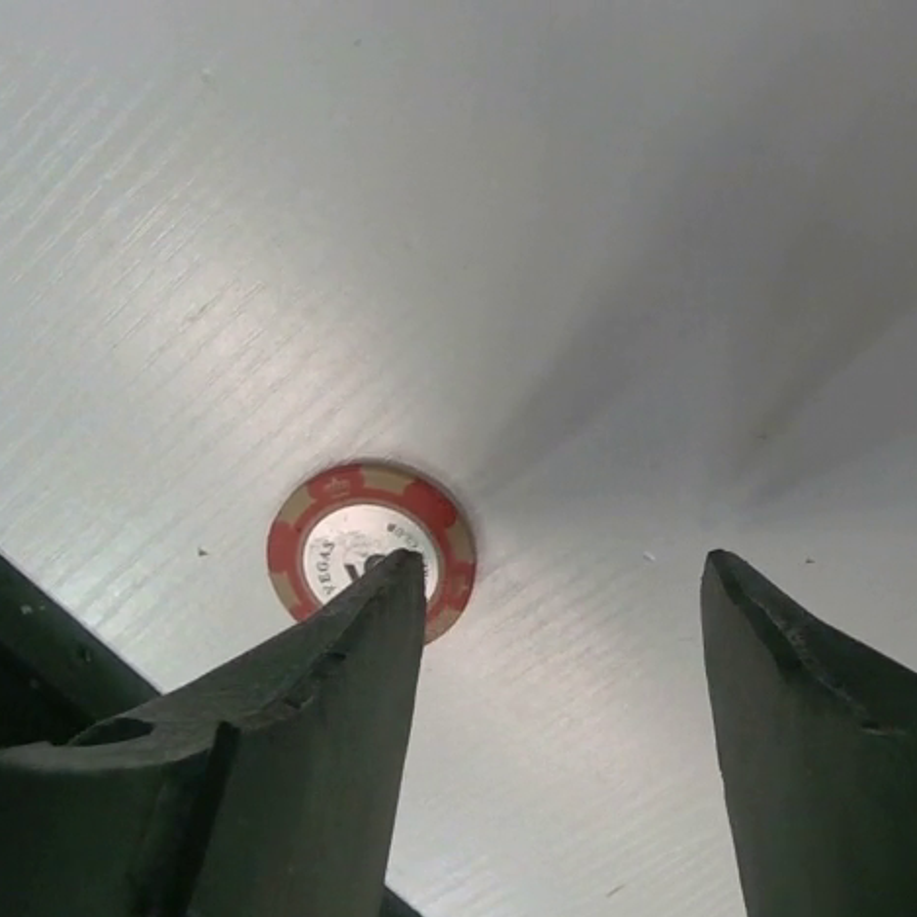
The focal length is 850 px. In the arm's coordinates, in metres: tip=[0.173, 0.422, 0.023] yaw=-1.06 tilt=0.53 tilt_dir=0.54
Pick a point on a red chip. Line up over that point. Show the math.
Red chip: at (366, 509)
Where the gripper would land: (564, 533)
Offset right in the picture: about -0.037 m
Offset up in the picture: about 0.006 m
Picture right, in the arm's axes = (cos(yaw), sin(yaw)) = (cos(-1.06), sin(-1.06)) = (0.489, -0.872)
Picture up, in the arm's axes = (-sin(yaw), cos(yaw)) = (0.872, 0.489)
Move = offset right * picture right + offset up * picture up = -0.037 * (0.489, -0.872) + 0.006 * (0.872, 0.489) = (-0.013, 0.035) m
Target = tip + move = (0.173, 0.422) + (-0.013, 0.035) = (0.160, 0.457) m
Distance to move = sqrt((-0.013)^2 + 0.035^2) = 0.037 m
Lined up before the move (within 0.02 m)? 0.037 >= 0.02, so no
